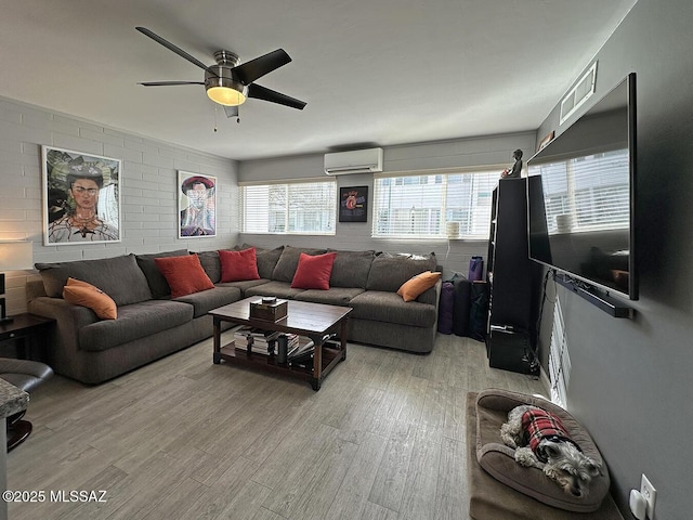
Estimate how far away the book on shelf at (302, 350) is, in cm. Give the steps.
Edges: (308, 338), (290, 366)
Real span ≈ 28.4 cm
Apparent span = √((308 − 290)² + (366 − 338)²) = 33 px
Focal length ≈ 310 px
Depth = focal length × real span / apparent span = 310 × 28.4 / 33 = 266.8 cm
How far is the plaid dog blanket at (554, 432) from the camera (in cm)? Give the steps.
Edges: (523, 411), (578, 449)
Real span ≈ 31.4 cm
Apparent span = √((578 − 523)² + (449 − 411)²) = 67 px
Depth = focal length × real span / apparent span = 310 × 31.4 / 67 = 145.3 cm
